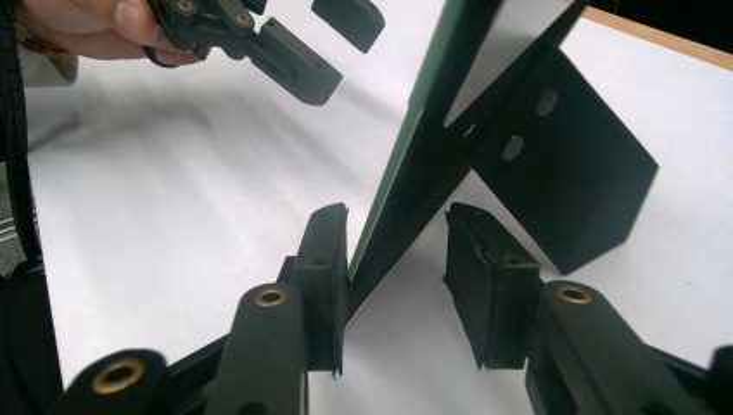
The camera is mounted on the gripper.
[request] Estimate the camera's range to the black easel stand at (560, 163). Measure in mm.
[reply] About 156 millimetres from the camera.
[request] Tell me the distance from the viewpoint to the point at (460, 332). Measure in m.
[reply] It's 0.164 metres away.
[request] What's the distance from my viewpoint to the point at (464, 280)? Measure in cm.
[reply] Looks like 8.6 centimetres.
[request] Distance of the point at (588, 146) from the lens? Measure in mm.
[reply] Roughly 154 millimetres from the viewpoint.
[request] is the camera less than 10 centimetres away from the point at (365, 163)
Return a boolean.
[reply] false
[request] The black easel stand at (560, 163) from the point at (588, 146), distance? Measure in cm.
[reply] My estimate is 1.3 centimetres.
